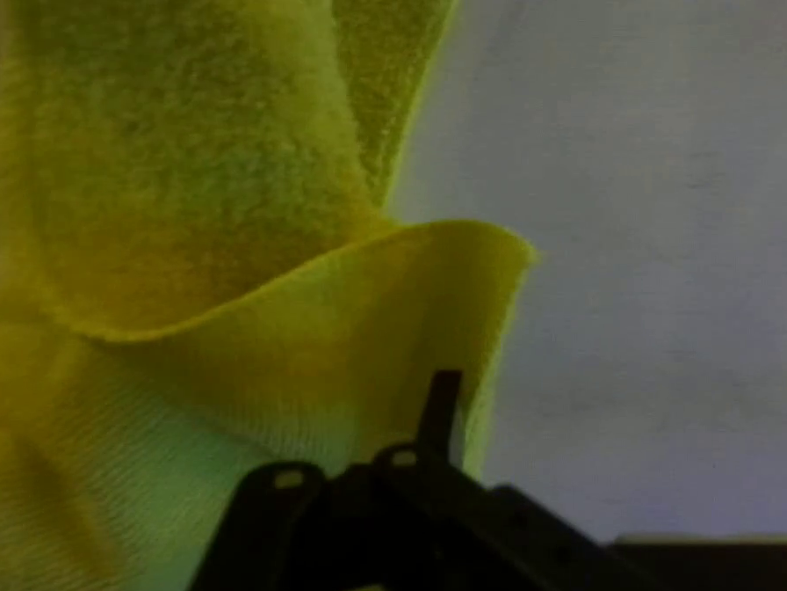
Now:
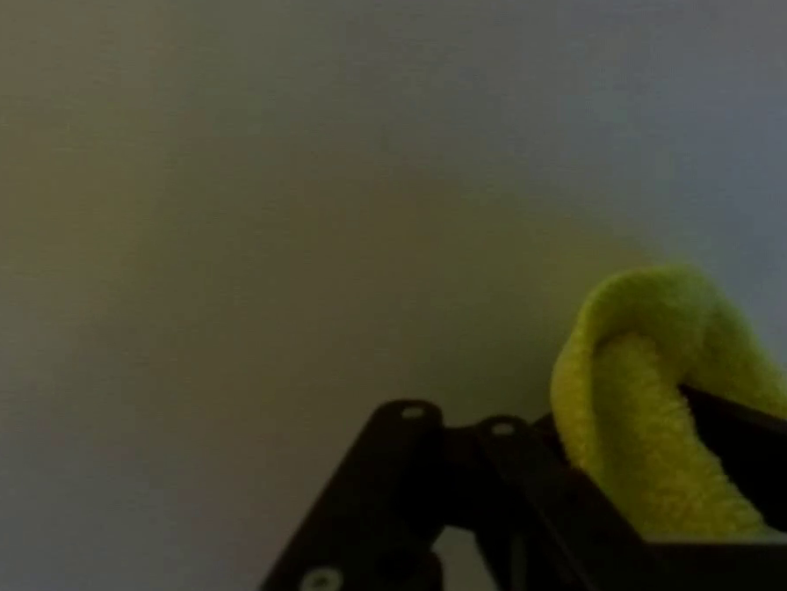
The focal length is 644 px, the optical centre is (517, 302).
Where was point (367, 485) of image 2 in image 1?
on the gripper
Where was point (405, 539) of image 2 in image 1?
on the gripper
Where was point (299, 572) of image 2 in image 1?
on the gripper
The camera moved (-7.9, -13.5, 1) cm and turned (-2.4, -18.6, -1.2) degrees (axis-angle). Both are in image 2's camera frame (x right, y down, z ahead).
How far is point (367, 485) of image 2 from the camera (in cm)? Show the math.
Match in image 1: it moves with the camera, so can't triangulate
Depth by eye ≈ 10.5 cm
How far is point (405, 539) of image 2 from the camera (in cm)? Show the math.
Match in image 1: it moves with the camera, so can't triangulate
Depth by eye ≈ 9.2 cm
